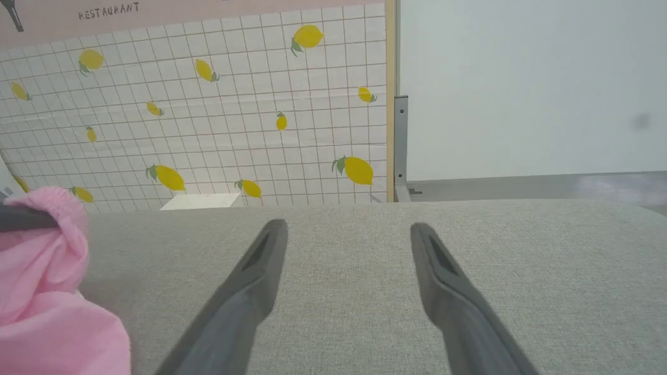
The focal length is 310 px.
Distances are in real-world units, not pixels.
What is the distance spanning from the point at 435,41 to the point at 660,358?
2.868 ft

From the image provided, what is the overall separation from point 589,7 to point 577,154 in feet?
1.373

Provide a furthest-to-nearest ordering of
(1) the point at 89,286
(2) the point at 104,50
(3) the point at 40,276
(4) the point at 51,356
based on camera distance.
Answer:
(2) the point at 104,50 → (1) the point at 89,286 → (3) the point at 40,276 → (4) the point at 51,356

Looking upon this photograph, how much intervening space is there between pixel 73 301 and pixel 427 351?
0.247 m

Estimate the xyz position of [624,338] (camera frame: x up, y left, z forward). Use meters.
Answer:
(-0.101, -0.194, 0.195)

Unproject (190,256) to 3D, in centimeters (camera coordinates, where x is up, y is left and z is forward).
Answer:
(-7.3, 14.9, 32.5)

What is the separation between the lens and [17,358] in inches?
7.23

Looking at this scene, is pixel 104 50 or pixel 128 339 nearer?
pixel 128 339

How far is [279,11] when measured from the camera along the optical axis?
29.41 inches

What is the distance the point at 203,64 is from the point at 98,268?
2.118ft

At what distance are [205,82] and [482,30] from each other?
2.492 ft

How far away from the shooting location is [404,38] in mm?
881

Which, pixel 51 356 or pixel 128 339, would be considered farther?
pixel 128 339

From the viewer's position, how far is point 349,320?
23.0 centimetres

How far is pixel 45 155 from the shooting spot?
990mm

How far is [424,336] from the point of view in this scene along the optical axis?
211 mm

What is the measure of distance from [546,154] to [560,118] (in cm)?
11.9

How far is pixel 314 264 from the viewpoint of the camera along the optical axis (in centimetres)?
29.4

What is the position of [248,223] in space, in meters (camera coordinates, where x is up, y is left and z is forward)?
(-0.045, 0.104, 0.386)

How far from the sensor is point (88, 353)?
0.665ft

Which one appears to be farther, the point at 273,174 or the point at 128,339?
the point at 273,174

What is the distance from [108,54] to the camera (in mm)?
829

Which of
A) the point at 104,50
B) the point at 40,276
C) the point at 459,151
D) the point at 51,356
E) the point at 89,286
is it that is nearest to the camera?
the point at 51,356
